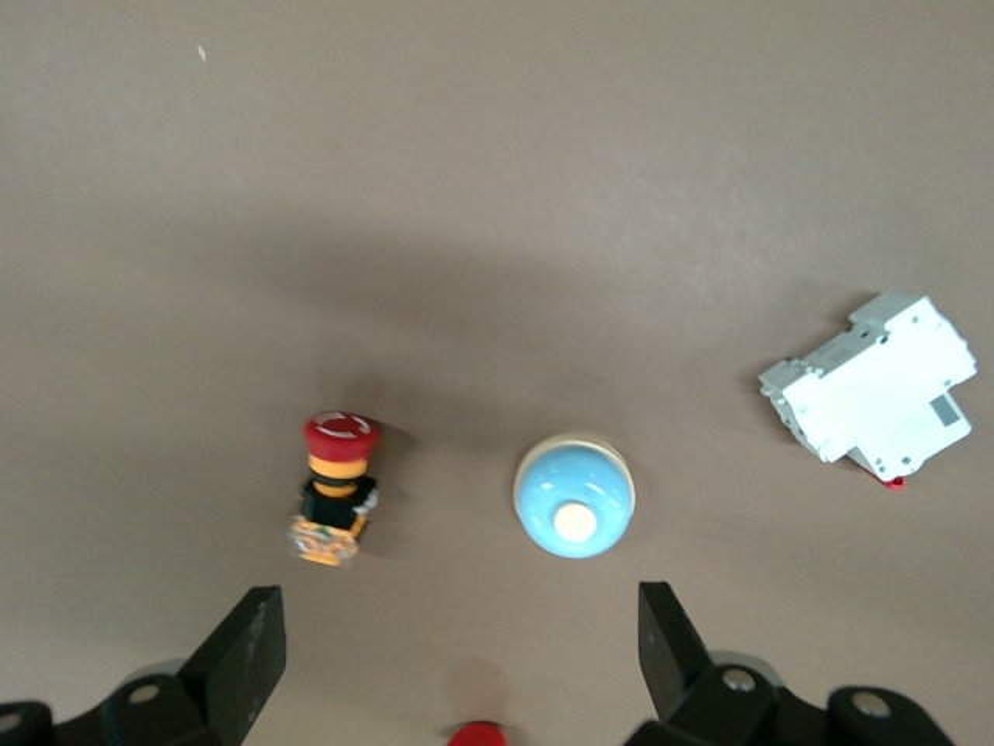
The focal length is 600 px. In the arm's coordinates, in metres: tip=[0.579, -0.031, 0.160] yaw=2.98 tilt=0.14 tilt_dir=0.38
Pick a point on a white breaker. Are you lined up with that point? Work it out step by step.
White breaker: pixel (870, 398)
Spot straight below the gripper: (513, 427)
Gap right in the image ≈ 0.167 m
Gap up in the image ≈ 0.025 m
Image right, in the arm's axes = (cos(yaw), sin(yaw)) = (cos(2.98), sin(2.98)) = (-0.987, 0.161)
Image up, in the arm's axes = (-sin(yaw), cos(yaw)) = (-0.161, -0.987)
Move = gap right * image right + gap up * image up = 0.167 * (-0.987, 0.161) + 0.025 * (-0.161, -0.987) = (-0.169, 0.002) m
New position = tip + move = (0.579, -0.031) + (-0.169, 0.002) = (0.410, -0.029) m
Distance to move = sqrt((-0.169)^2 + 0.002^2) = 0.169 m
Lined up (within 0.02 m)? 0.169 >= 0.02, so no
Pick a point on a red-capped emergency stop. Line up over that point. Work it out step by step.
Red-capped emergency stop: pixel (339, 490)
Spot straight below the gripper: (513, 427)
Gap right in the image ≈ -0.090 m
Gap up in the image ≈ -0.028 m
Image right, in the arm's axes = (cos(yaw), sin(yaw)) = (cos(2.98), sin(2.98)) = (-0.987, 0.161)
Image up, in the arm's axes = (-sin(yaw), cos(yaw)) = (-0.161, -0.987)
Move = gap right * image right + gap up * image up = -0.090 * (-0.987, 0.161) + (-0.028) * (-0.161, -0.987) = (0.093, 0.013) m
New position = tip + move = (0.579, -0.031) + (0.093, 0.013) = (0.672, -0.018) m
Distance to move = sqrt(0.093^2 + 0.013^2) = 0.094 m
Lined up before moving (within 0.02 m)? 0.094 >= 0.02, so no
